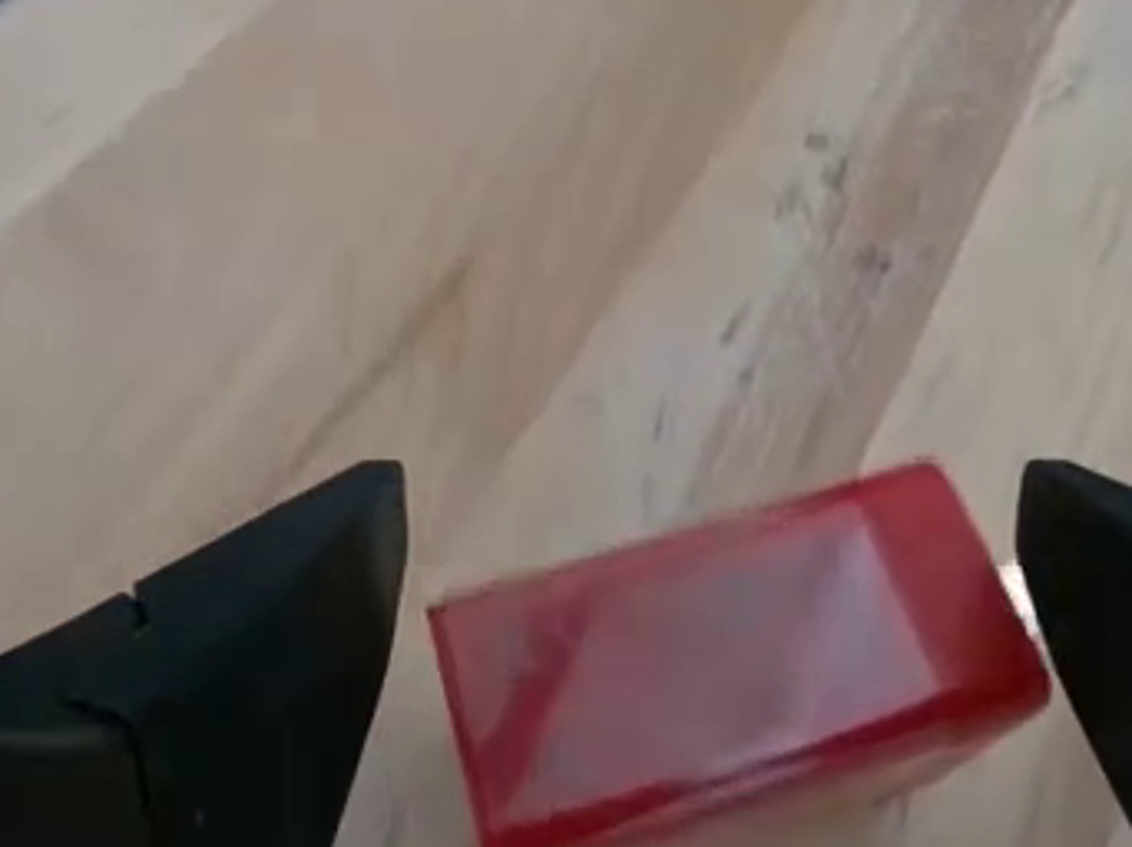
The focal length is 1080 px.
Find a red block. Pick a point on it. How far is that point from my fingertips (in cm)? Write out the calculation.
Where the fingertips would meet: pixel (712, 502), depth: about 10.9 cm
Red block: pixel (726, 666), depth: about 9.7 cm
Forward = object depth - fingertip depth = 9.7 - 10.9 = -1.2 cm
Right of the fingertips: about 0.0 cm
Down from the fingertips: about 1.3 cm
Distance = sqrt(forward^2 + right^2 + down^2) = sqrt((-1.2)^2 + 0.0^2 + 1.3^2) = 1.8 cm
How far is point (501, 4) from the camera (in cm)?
21.4
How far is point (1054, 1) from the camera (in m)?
0.224
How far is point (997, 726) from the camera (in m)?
0.098
